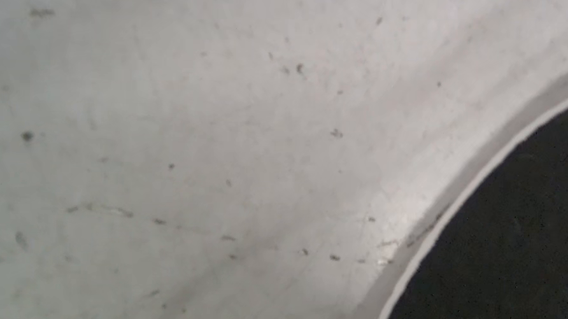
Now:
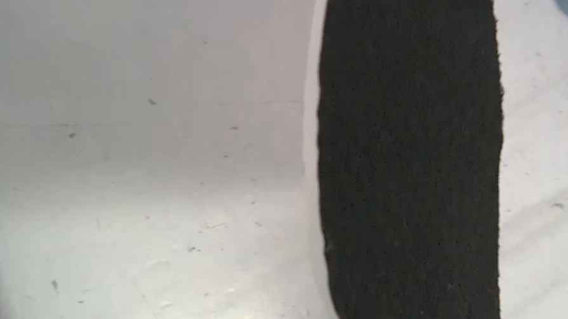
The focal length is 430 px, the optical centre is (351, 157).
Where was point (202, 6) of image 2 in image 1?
out of view
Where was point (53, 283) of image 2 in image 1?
out of view
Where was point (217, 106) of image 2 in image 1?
out of view
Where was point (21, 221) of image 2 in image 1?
out of view
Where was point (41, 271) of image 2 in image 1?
out of view
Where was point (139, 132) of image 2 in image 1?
out of view
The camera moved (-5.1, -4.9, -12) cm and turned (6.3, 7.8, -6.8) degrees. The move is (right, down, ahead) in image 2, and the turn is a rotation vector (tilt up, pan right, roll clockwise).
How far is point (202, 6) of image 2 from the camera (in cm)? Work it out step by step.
In image 1: out of view, so can't triangulate
Depth by eye ≈ 15.7 cm
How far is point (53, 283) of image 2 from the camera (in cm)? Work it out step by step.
In image 1: out of view, so can't triangulate
Depth by eye ≈ 15.2 cm
